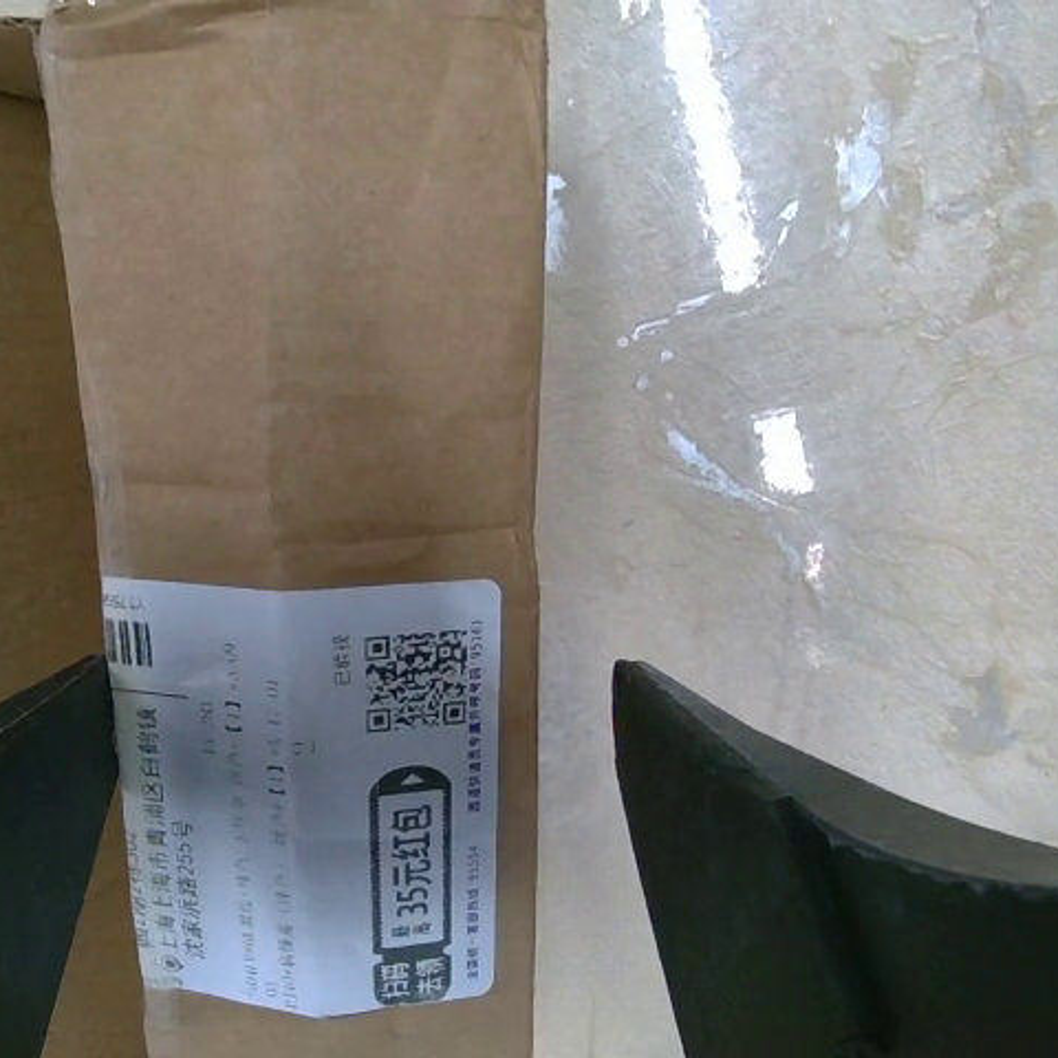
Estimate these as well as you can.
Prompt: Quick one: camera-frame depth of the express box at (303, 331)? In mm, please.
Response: Its depth is about 119 mm.

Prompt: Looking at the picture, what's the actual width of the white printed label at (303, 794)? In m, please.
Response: Somewhere near 0.060 m.

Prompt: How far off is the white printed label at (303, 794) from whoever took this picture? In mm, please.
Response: Roughly 133 mm from the viewpoint.

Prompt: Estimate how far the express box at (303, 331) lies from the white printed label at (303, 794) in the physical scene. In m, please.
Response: Estimated: 0.070 m.

